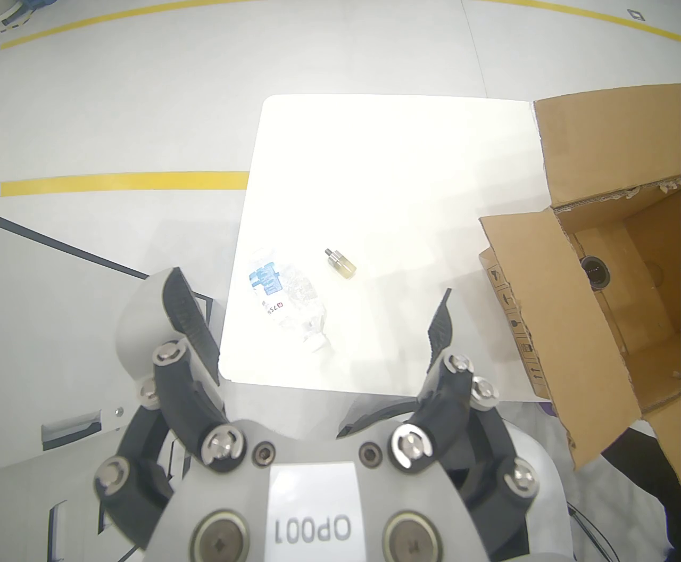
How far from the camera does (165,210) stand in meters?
1.18

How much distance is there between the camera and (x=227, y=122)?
130.5 centimetres

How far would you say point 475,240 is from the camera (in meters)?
0.44

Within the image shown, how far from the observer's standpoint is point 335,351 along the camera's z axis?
0.40m

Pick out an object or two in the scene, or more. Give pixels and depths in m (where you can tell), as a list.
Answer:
- clear plastic bottle (290, 302)
- small amber vial (341, 263): 0.426 m
- open cardboard box (579, 297): 0.243 m

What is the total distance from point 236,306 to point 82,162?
5.226 feet

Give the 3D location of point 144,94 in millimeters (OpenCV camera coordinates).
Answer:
(-1032, -1049, 1382)

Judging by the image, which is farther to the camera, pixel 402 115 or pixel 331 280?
pixel 402 115

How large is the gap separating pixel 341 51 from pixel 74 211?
1677 mm

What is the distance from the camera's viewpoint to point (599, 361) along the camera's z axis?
0.22 meters

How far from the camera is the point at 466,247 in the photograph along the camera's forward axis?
0.44 meters

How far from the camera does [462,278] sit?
42.4cm

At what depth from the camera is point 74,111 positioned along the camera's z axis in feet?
4.55

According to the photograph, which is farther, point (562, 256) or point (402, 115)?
point (402, 115)

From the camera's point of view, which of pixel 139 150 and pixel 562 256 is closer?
pixel 562 256

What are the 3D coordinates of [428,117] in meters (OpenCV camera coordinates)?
(0.216, -0.328, 0.511)

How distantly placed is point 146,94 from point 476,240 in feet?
6.17

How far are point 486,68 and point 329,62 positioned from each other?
2.877 ft
